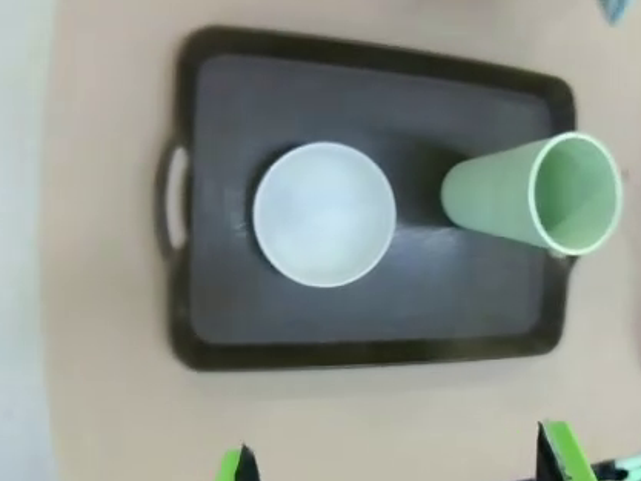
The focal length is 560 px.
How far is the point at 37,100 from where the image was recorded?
1076 millimetres

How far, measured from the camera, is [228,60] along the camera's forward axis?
0.465 meters

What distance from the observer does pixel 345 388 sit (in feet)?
1.743

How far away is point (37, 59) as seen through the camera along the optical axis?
1.068 metres

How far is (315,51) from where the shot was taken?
485 millimetres

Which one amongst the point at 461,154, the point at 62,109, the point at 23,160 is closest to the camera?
the point at 62,109

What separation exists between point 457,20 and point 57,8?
389 millimetres

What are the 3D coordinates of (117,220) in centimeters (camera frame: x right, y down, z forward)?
(-17.2, -1.7, 45.2)

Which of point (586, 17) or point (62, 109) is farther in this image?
point (586, 17)

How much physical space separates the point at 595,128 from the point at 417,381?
35.0cm

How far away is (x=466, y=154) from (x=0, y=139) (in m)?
0.988

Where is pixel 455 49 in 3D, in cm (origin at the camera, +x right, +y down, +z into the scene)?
(13.6, -19.5, 53.6)

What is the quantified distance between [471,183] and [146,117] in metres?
0.280

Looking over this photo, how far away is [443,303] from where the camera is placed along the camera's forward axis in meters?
0.551

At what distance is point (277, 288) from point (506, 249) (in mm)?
244

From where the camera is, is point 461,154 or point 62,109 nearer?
point 62,109

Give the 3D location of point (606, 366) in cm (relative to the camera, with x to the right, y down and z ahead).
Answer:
(34.4, 15.3, 60.1)

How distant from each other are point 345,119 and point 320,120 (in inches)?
0.94

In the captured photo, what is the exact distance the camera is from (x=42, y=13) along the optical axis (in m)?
1.062

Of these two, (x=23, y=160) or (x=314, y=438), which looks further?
(x=23, y=160)

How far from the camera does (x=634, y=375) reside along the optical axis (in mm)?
612

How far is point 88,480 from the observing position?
454mm

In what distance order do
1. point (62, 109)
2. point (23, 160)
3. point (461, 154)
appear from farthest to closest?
point (23, 160) > point (461, 154) > point (62, 109)
